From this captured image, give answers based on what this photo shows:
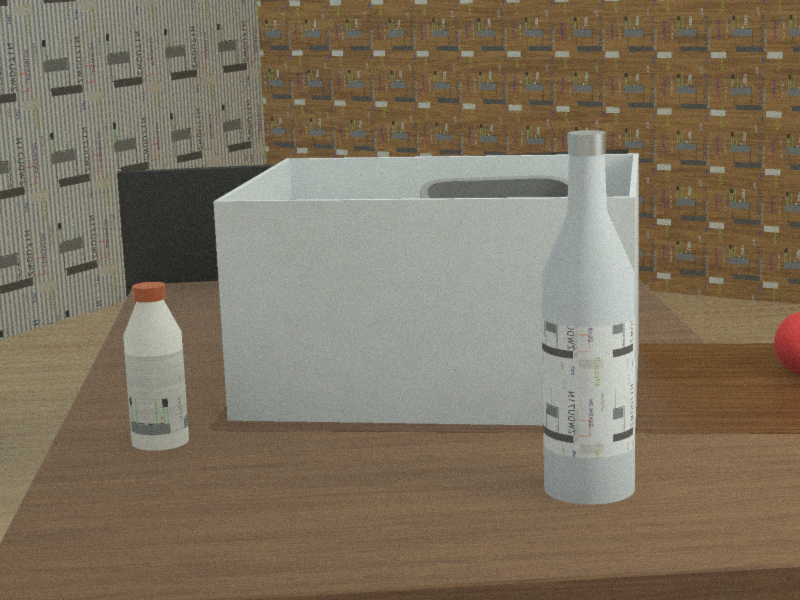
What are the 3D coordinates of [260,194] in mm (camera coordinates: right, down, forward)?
(-148, -112, 1608)

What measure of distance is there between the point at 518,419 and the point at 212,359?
17.13 inches

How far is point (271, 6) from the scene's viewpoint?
5566mm

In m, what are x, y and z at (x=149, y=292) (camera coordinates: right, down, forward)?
(-0.231, -0.007, 1.401)

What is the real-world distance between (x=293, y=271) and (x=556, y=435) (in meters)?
0.34

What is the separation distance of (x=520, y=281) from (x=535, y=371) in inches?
3.49

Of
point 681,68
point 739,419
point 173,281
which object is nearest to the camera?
point 739,419

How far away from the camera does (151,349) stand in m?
1.40

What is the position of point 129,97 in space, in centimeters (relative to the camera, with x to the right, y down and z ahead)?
(-90.3, -67.6, 506.0)

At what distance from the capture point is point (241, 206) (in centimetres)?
145.2

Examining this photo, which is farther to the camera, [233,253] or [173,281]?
[173,281]

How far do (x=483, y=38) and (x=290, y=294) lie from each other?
3788 mm

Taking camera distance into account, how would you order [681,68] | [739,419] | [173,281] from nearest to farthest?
[739,419] < [173,281] < [681,68]

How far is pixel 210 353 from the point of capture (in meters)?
1.76

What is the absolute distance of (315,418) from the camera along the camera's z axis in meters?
1.49

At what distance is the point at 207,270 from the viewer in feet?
7.07

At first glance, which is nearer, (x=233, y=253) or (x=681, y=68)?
(x=233, y=253)

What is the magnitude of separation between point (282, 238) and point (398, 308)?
13.0cm

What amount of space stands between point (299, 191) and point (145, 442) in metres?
0.43

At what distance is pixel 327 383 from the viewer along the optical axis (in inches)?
58.24

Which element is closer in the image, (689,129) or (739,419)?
(739,419)

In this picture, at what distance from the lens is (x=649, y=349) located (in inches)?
67.33

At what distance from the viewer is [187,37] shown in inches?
207.96
